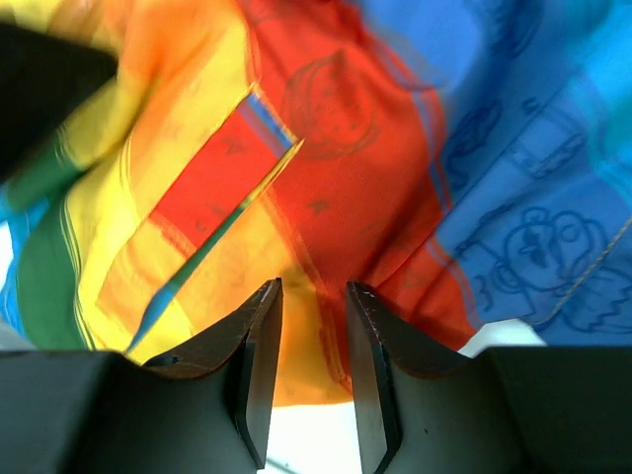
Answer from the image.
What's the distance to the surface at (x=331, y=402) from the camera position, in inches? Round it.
It's roughly 6 inches from the lens.

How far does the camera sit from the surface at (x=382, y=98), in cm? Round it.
13 centimetres.

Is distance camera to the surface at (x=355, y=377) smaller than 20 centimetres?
yep

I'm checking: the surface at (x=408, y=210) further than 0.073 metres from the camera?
yep

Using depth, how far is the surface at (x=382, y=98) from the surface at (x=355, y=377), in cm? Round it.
I get 9 centimetres.

